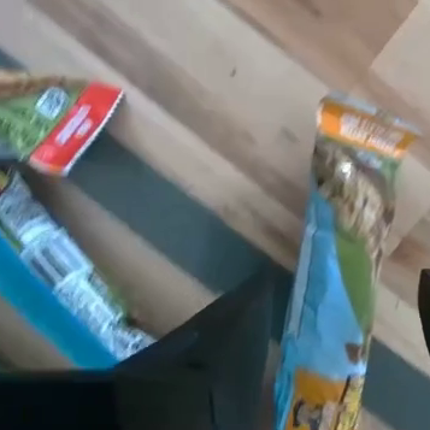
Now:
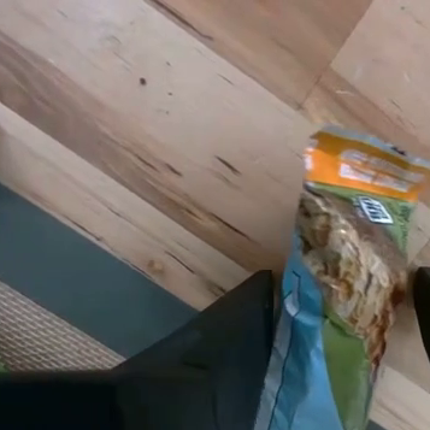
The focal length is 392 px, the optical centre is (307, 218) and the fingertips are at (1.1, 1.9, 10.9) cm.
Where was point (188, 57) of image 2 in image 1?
[267, 56]
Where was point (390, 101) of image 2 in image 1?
[412, 95]
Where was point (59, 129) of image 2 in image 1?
[171, 104]
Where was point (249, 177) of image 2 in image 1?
[305, 144]
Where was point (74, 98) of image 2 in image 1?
[181, 81]
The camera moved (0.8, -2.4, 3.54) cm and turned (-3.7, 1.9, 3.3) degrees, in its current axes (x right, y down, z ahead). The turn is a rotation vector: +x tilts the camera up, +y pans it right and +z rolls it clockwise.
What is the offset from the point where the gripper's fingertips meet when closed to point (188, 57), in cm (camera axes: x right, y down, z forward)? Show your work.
Match in image 1: (267, 56)
Lens distortion: small
Corrected for the turn = (267, 56) rotated by (3.7, -1.9, -3.3) degrees = (242, 28)
Shift in x = 242 - 188 = 54 px
Pixels from centre = 242 - 307 = -65 px
Depth = (focal length * move right - pixels from centre * move ahead) / shift = (392 * 0.8 - (-65) * 3.54) / 54 = (313.6 - (-230.1)) / 54 = 543.7 / 54 = 10.1 cm
Right of the camera = (x - centre x) * depth / focal length = (188 - 307) * 10.1 / 392 = -3.1 cm
Down from the camera = (y - centre y) * depth / focal length = (57 - 218) * 10.1 / 392 = -4.1 cm
From the fingertips = (right, down, depth) - fingertips = (-3.1, -4.1, 10.1) - (1.1, 1.9, 10.9) = (-4.2, -6.0, -0.8) cm
Between the fingers? no
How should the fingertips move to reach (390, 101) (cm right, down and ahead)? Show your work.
Match in image 1: (412, 95)
Lens distortion: small
Corrected for the turn = (412, 95) rotated by (3.7, -1.9, -3.3) degrees = (392, 62)
Shift in y = 62 - 101 = -39 px
Pixels from centre = 62 - 218 = -156 px
Depth = (focal length * move down - pixels from centre * move ahead) / shift = (392 * (-2.4) - (-156) * 3.54) / (-39) = (-940.8 - (-552.24)) / (-39) = -388.56 / (-39) = 10.0 cm
Right of the camera = (x - centre x) * depth / focal length = (390 - 307) * 10.0 / 392 = 2.1 cm
Down from the camera = (y - centre y) * depth / focal length = (101 - 218) * 10.0 / 392 = -3.0 cm
From the fingertips = (right, down, depth) - fingertips = (2.1, -3.0, 10.0) - (1.1, 1.9, 10.9) = (1.0, -4.9, -0.9) cm
Between the fingers? no
